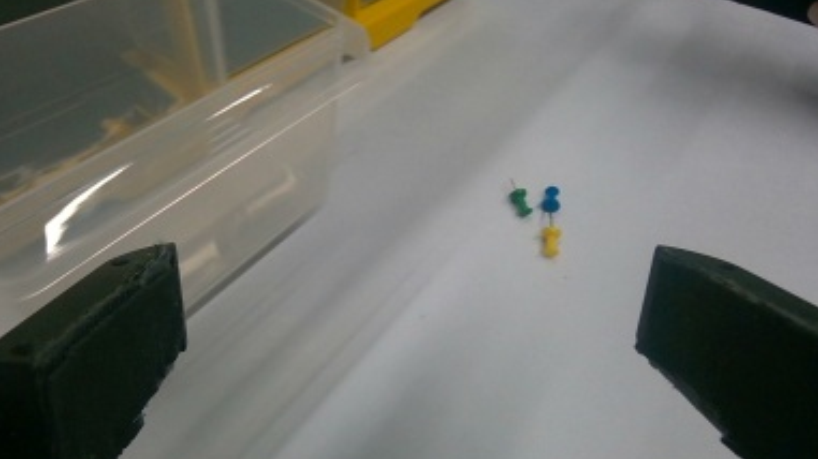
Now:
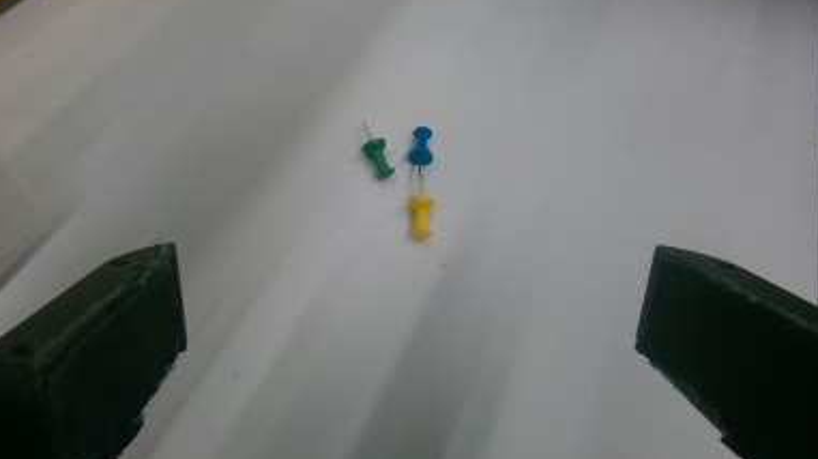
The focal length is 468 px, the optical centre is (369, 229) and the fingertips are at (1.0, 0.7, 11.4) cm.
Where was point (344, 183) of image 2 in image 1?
[494, 217]
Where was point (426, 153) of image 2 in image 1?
[555, 203]
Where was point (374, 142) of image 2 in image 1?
[518, 191]
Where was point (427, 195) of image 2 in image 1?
[556, 227]
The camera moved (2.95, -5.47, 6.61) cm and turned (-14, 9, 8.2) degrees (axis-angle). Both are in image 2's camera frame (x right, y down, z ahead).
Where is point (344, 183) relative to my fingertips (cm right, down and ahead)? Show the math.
In image 1: (494, 217)
Lens distortion: small
With the camera's turn undone = (494, 217) rotated by (14, -9, -8.2) degrees = (410, 89)
Disparity in y = 89 − 183 = -94 px
Pixels from centre = 89 − 229 = -140 px
Depth = (focal length × move down − pixels from centre × move ahead) ÷ disparity = (468 × (-5.47) − (-140) × 6.61) ÷ (-94) = (-2559.96 − (-925.4)) ÷ (-94) = -1634.56 ÷ (-94) = 17.4 cm
Right of the camera = (x − centre x) × depth ÷ focal length = (344 − 369) × 17.4 ÷ 468 = -0.9 cm
Down from the camera = (y − centre y) × depth ÷ focal length = (183 − 229) × 17.4 ÷ 468 = -1.7 cm
Offset = (right, down, depth) − fingertips = (-0.9, -1.7, 17.4) − (1.0, 0.7, 11.4) = (-1.9, -2.4, 6.0) cm
If I closed now, would that point be between the fingertips? no
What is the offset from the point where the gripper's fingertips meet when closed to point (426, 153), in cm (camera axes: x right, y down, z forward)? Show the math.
In image 1: (555, 203)
Lens distortion: small
With the camera's turn undone = (555, 203) rotated by (14, -9, -8.2) degrees = (467, 67)
Disparity in y = 67 − 153 = -86 px
Pixels from centre = 67 − 229 = -162 px
Depth = (focal length × move down − pixels from centre × move ahead) ÷ disparity = (468 × (-5.47) − (-162) × 6.61) ÷ (-86) = (-2559.96 − (-1070.82)) ÷ (-86) = -1489.14 ÷ (-86) = 17.3 cm
Right of the camera = (x − centre x) × depth ÷ focal length = (426 − 369) × 17.3 ÷ 468 = 2.1 cm
Down from the camera = (y − centre y) × depth ÷ focal length = (153 − 229) × 17.3 ÷ 468 = -2.8 cm
Offset = (right, down, depth) − fingertips = (2.1, -2.8, 17.3) − (1.0, 0.7, 11.4) = (1.1, -3.5, 5.9) cm
If I closed now, would that point be between the fingertips? no
